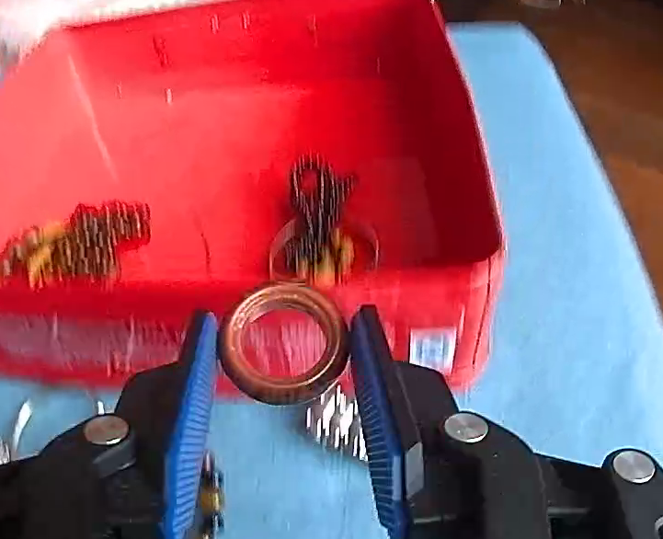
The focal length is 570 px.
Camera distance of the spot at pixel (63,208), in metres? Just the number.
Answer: 0.298
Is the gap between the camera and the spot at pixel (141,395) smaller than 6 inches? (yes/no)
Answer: yes
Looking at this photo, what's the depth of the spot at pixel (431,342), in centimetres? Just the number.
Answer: 18.0
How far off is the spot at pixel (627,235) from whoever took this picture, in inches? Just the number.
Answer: 9.7
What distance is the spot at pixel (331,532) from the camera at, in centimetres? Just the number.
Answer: 17.6
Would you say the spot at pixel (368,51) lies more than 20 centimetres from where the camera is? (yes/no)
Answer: yes
